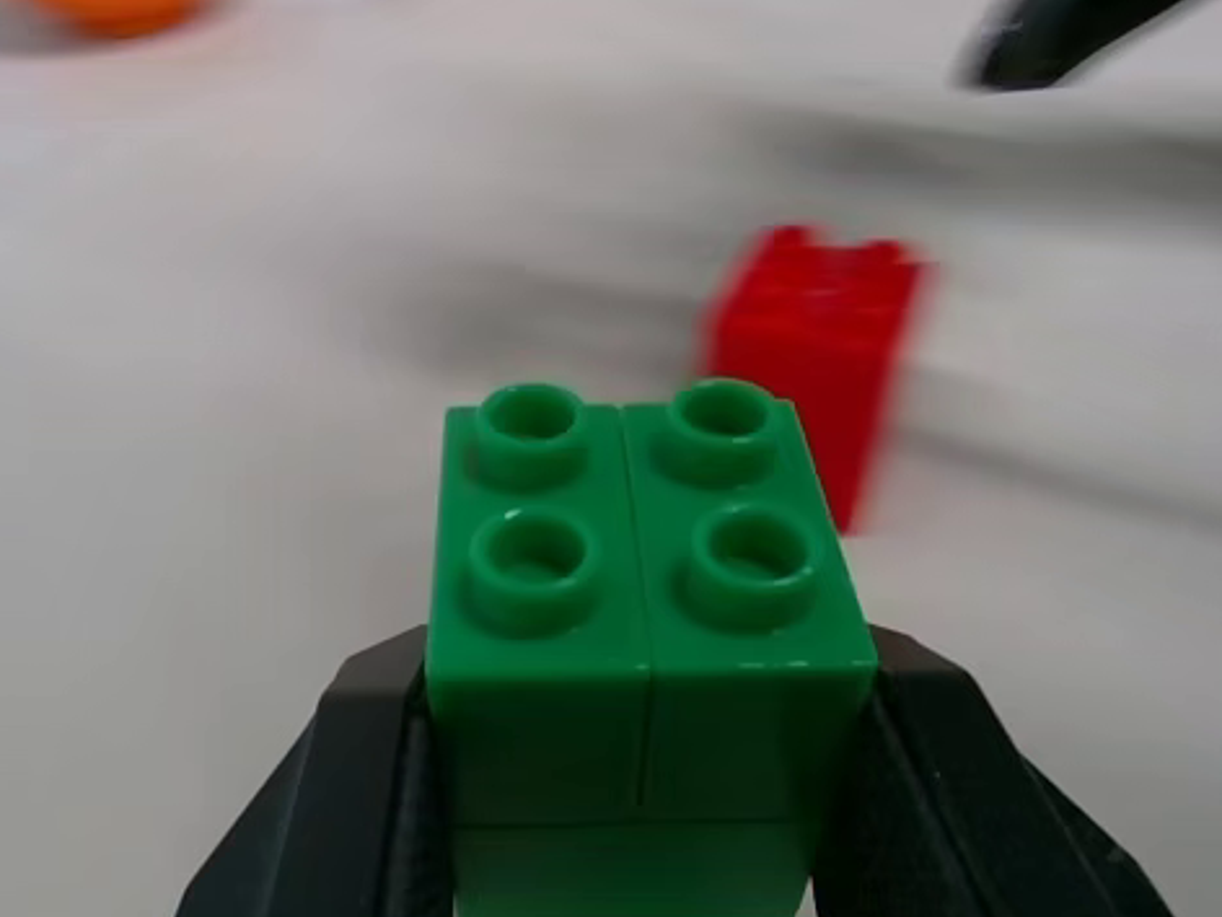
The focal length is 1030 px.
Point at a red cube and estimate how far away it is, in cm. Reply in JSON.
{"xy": [811, 338], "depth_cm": 16.2}
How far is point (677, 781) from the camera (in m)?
0.080
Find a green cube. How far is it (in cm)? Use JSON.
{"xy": [630, 622], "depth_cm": 7.6}
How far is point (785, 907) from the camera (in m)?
0.093
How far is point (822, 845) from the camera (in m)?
0.086
